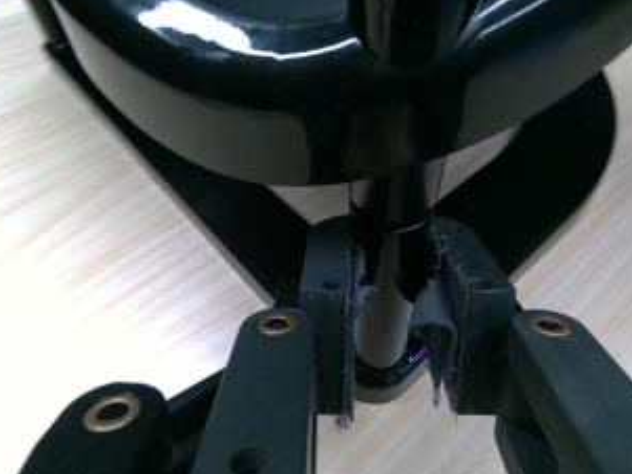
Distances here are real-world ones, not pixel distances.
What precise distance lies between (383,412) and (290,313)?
2.93 inches

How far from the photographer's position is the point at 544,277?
6.23 inches

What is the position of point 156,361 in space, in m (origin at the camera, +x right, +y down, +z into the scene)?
(-0.051, 0.040, 0.150)

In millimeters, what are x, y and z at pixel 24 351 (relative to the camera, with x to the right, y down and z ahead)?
(-96, 38, 156)

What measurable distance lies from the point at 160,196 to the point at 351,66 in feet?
0.529

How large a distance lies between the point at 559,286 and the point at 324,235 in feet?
0.348

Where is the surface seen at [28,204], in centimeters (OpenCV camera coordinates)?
(-12.1, -1.4, 19.9)

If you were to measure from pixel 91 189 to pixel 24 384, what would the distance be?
8.6 cm

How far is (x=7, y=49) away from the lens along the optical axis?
0.285 meters

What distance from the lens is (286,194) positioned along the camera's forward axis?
0.188 metres

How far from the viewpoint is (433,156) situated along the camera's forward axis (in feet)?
0.198

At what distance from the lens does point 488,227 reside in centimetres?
17.1

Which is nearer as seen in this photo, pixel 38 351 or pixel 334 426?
pixel 334 426

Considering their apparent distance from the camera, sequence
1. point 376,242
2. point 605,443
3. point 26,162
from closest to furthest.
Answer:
point 605,443 < point 376,242 < point 26,162

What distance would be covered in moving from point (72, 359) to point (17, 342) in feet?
0.072

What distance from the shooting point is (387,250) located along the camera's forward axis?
0.089m

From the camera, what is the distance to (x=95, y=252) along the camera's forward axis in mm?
180

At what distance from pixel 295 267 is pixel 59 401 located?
3.29 inches

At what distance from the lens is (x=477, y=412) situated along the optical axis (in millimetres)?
77

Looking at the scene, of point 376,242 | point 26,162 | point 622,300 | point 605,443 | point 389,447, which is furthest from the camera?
point 26,162

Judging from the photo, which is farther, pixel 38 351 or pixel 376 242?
pixel 38 351

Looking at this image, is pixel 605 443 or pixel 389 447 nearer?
pixel 605 443

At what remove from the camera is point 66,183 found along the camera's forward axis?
0.674 ft
